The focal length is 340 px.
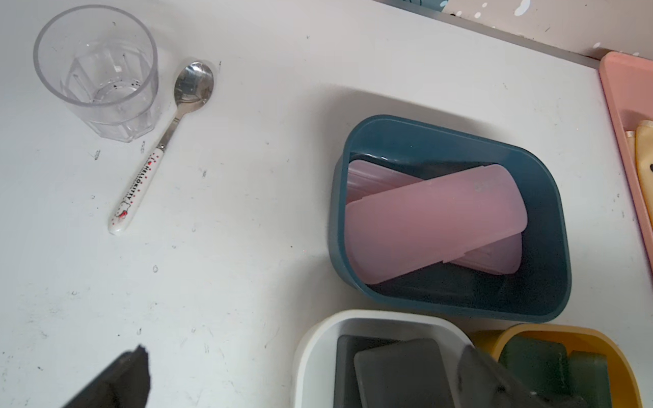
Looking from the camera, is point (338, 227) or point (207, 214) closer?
point (338, 227)

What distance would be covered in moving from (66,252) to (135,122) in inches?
4.71

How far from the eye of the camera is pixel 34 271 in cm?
27.5

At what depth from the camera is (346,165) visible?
1.019 feet

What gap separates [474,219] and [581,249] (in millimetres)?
197

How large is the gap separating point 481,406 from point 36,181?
14.15 inches

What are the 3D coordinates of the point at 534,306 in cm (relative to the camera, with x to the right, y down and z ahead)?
(20.7, 9.4, 37.0)

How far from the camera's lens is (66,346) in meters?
0.273

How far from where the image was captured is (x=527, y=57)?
520 mm

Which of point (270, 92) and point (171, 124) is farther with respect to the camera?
point (270, 92)

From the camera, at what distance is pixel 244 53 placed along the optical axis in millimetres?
375

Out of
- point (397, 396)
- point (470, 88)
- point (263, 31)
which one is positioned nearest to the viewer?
point (397, 396)

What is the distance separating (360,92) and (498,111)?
204 millimetres

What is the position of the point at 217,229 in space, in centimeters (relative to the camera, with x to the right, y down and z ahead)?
(-10.6, 2.2, 32.8)

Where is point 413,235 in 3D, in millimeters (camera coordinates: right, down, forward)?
(84, 27, 348)

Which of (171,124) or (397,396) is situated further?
(171,124)

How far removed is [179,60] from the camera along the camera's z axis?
0.350 meters

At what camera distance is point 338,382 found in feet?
0.966

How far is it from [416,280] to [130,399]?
0.328m

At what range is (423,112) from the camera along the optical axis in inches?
17.18

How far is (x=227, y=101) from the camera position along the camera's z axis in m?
0.357

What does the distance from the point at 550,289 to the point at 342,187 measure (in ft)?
0.787

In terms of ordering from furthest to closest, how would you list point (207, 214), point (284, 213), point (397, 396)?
point (284, 213) → point (207, 214) → point (397, 396)
